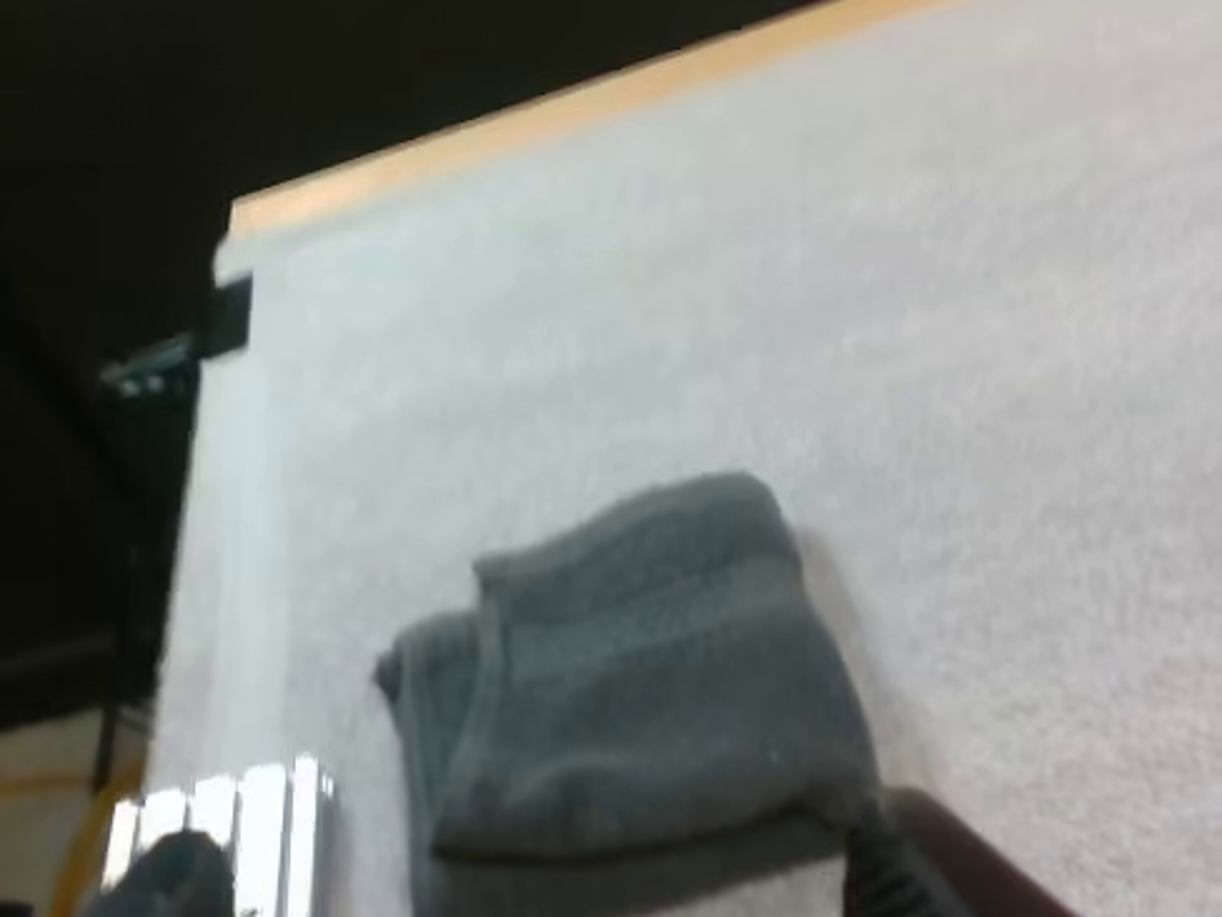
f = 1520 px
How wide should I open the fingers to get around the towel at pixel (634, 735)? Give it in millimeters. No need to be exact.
Maybe 151mm.

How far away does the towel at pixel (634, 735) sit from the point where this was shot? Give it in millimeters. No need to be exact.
Estimated at 500mm.

